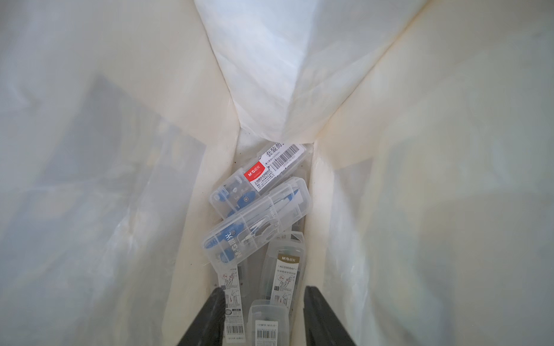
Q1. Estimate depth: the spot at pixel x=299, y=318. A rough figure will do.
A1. 0.22 meters.

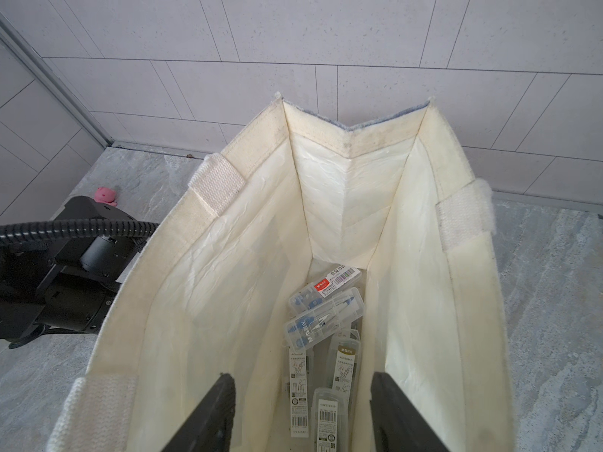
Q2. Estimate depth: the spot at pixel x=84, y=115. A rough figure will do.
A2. 0.67 meters.

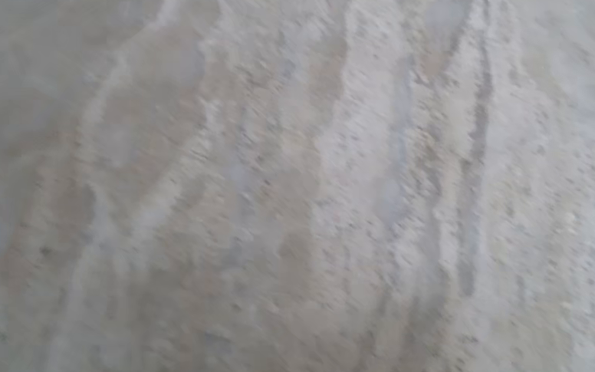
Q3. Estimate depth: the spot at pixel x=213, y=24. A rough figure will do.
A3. 0.18 meters.

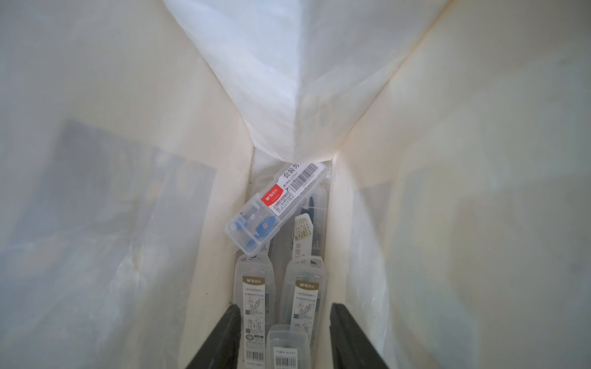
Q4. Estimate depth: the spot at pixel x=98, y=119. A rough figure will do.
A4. 0.08 meters.

